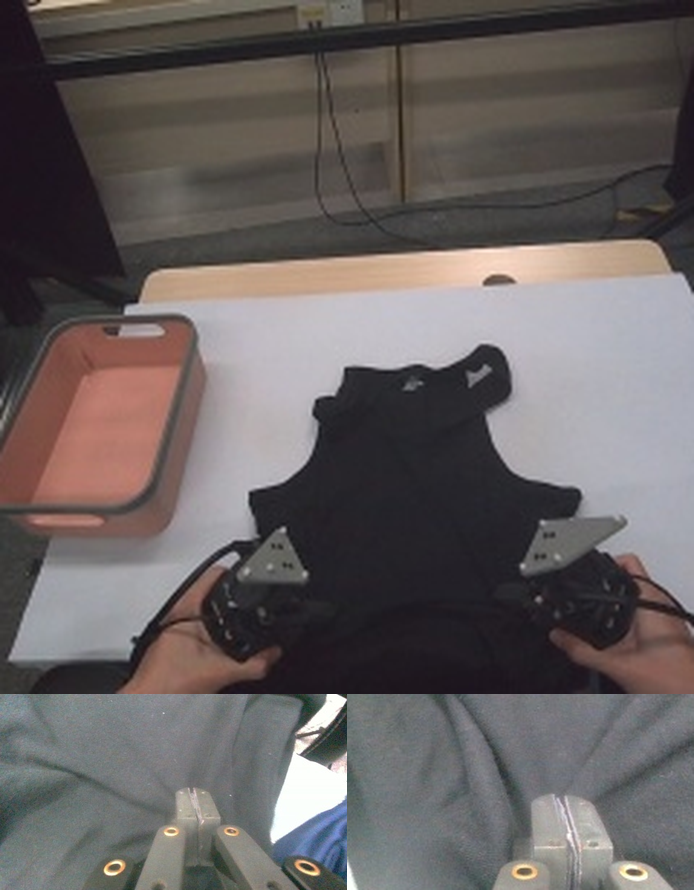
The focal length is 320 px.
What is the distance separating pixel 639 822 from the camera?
112mm

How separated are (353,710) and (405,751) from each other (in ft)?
0.134

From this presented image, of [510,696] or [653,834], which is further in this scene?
[510,696]

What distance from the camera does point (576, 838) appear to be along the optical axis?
0.084 meters

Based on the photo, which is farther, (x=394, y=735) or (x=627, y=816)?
(x=394, y=735)

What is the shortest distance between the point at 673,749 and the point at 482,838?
8.4 centimetres

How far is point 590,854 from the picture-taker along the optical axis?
0.080 metres

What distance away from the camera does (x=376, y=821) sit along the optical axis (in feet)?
0.426

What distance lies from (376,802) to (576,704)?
0.103 meters

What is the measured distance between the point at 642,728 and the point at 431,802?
0.096 m

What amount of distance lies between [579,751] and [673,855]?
61 millimetres

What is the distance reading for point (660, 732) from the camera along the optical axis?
0.426 feet

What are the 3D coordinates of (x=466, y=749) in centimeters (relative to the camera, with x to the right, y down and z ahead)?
(-2.4, -1.9, 14.3)

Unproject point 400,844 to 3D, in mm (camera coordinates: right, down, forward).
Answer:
(-46, 20, 120)

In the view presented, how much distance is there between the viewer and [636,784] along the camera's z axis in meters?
0.123

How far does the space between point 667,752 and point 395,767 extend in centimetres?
11.8

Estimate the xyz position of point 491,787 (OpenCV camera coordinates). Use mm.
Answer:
(-12, -2, 127)

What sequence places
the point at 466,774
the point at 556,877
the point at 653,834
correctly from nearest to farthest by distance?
the point at 556,877 < the point at 653,834 < the point at 466,774

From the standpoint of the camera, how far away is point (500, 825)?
0.374 feet

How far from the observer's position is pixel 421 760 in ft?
0.494

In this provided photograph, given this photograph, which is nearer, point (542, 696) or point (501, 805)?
point (501, 805)

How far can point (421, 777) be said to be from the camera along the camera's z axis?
0.471 feet

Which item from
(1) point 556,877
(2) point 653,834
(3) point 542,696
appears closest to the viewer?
(1) point 556,877
